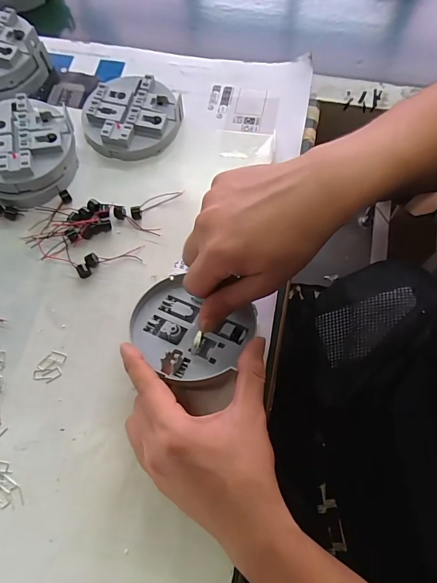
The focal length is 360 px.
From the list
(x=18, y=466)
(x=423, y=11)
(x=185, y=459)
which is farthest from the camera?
(x=423, y=11)

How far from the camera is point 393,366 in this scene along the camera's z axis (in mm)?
383

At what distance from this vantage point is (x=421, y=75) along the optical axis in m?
0.848

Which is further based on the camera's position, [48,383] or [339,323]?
[339,323]

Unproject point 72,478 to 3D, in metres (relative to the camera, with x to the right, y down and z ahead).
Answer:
(-0.119, 0.153, 0.268)

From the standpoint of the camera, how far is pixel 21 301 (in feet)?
1.103

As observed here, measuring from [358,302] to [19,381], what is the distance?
367 mm

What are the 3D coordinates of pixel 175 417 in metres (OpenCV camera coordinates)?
(-0.028, 0.084, 0.223)

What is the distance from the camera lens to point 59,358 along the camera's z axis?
0.312 meters

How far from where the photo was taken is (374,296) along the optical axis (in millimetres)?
421

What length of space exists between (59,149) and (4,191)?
2.66 inches

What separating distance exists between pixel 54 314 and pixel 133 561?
0.723ft

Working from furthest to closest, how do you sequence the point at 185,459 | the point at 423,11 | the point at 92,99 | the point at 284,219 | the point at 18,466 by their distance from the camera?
1. the point at 423,11
2. the point at 92,99
3. the point at 18,466
4. the point at 284,219
5. the point at 185,459

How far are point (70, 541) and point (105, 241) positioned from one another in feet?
0.872

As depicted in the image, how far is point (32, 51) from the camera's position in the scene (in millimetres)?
430

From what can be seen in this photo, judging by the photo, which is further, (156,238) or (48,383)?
(156,238)

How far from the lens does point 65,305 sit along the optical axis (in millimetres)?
335

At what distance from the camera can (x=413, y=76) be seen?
33.71 inches

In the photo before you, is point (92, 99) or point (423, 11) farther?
point (423, 11)

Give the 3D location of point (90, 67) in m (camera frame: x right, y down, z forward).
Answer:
(-0.152, -0.259, 0.463)

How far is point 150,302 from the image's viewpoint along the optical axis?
31.8 centimetres

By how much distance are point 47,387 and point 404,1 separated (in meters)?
0.917
